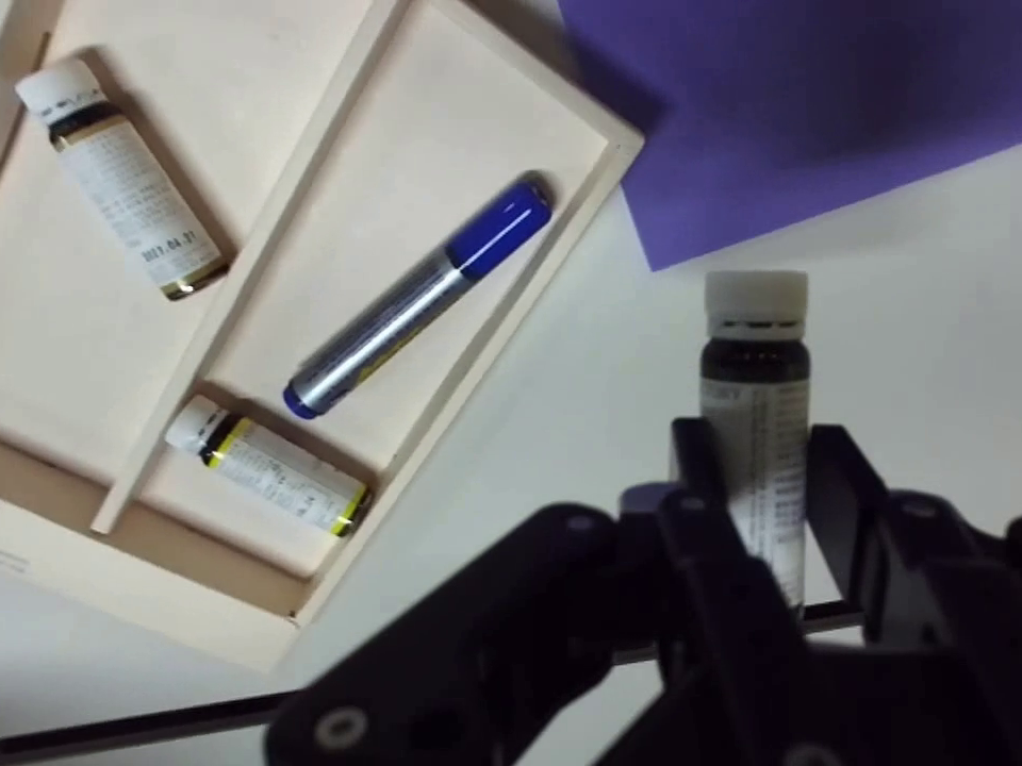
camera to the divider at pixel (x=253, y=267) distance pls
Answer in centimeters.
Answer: It's about 27.6 centimeters away.
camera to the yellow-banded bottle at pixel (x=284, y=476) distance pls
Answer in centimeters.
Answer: It's about 30.9 centimeters away.
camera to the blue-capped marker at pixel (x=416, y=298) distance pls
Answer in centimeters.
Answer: It's about 28.5 centimeters away.
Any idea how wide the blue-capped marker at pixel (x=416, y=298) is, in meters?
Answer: Looks like 0.019 meters.
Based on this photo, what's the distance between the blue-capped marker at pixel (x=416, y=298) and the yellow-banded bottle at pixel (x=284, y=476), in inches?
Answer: About 3.7 inches apart.
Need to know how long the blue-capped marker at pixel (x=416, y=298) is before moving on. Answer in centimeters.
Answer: Probably 13.1 centimeters.
